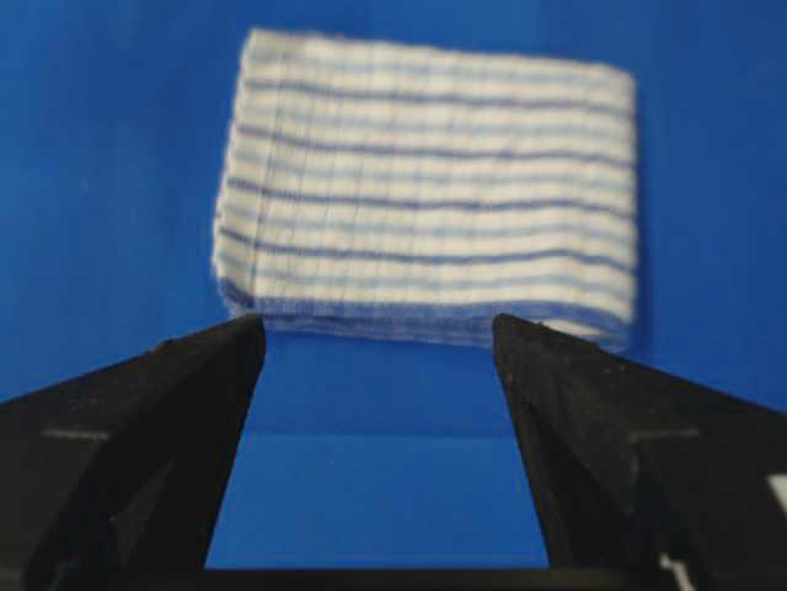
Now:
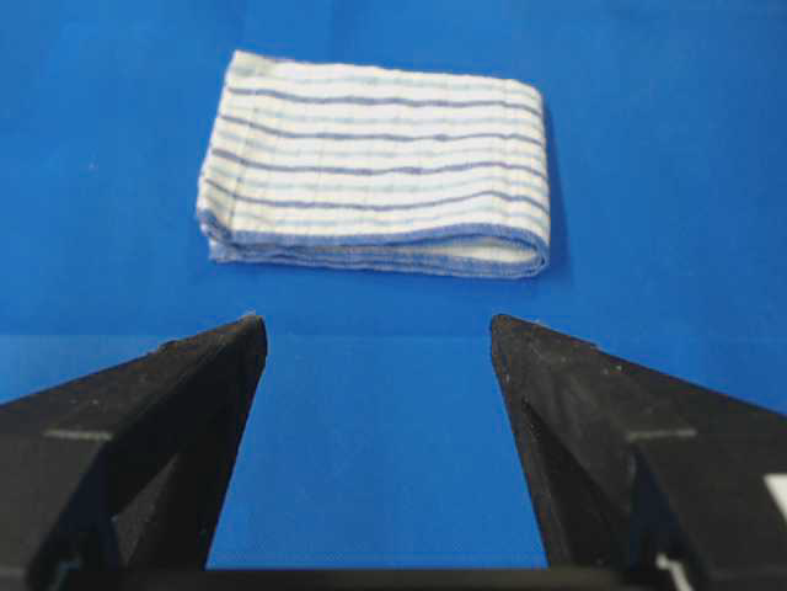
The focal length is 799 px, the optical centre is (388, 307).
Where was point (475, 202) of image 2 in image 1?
[544, 265]
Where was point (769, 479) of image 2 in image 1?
on the gripper
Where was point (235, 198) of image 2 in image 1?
[257, 249]
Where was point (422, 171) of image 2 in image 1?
[480, 207]
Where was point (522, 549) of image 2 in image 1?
out of view
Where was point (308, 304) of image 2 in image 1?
[343, 389]
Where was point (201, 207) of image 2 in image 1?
[216, 268]
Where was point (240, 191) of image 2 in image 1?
[262, 236]
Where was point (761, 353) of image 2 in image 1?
out of view
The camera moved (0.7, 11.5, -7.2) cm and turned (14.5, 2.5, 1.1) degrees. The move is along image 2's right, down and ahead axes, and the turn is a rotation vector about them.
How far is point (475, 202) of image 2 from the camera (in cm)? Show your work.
Match in image 1: (544, 265)
Lens distortion: small
Without the rotation = (544, 265) rotated by (-14.5, -2.5, -1.1) degrees = (512, 466)
Shift in y = 466 - 202 = 264 px
Pixels from centre = 466 - 307 = 159 px
Depth = (focal length · move down - pixels from centre · move ahead) / shift = (799 · 11.5 - 159 · (-7.2)) / 264 = (9188.5 - (-1144.8)) / 264 = 10333.3 / 264 = 39.1 cm
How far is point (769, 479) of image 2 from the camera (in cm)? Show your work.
Match in image 1: it moves with the camera, so can't triangulate
Depth by eye ≈ 7.8 cm
